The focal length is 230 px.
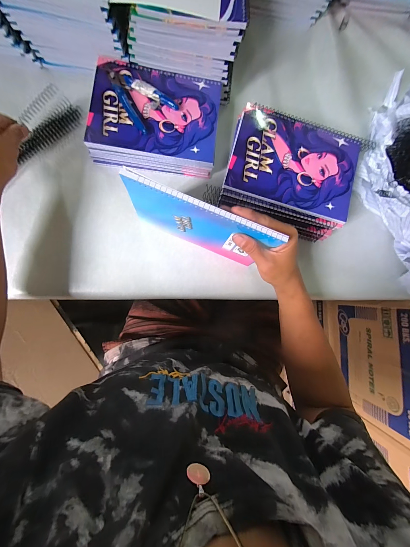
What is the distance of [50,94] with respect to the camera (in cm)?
35.1

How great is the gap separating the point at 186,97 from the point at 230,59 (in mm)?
84

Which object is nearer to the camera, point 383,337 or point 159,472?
point 159,472

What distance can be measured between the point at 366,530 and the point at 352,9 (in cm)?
81.2

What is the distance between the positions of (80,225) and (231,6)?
1.242 feet

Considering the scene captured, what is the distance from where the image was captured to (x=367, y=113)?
0.439 meters

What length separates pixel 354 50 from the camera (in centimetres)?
46.9

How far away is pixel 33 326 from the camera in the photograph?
0.508m

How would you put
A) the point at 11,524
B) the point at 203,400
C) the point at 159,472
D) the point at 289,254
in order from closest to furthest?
1. the point at 11,524
2. the point at 159,472
3. the point at 203,400
4. the point at 289,254

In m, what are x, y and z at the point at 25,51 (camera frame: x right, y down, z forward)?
(-0.285, -0.351, 0.360)

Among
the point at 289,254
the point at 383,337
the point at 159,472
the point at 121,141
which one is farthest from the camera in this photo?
the point at 383,337

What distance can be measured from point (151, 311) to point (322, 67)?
0.611 meters

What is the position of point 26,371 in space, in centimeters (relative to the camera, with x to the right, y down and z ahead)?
(-37.7, 20.8, 48.0)

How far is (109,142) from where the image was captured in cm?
34.6

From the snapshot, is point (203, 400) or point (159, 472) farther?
point (203, 400)

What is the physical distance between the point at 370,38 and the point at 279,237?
0.564m

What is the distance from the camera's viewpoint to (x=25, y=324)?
1.638ft

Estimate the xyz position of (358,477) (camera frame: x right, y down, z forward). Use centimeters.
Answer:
(12.7, 16.8, 18.7)

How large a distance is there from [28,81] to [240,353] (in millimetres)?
627

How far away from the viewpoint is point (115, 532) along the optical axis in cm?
12.7

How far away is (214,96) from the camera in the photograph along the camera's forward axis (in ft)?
1.213

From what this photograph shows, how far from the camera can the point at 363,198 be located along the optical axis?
0.426 meters

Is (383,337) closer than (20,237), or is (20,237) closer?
(20,237)
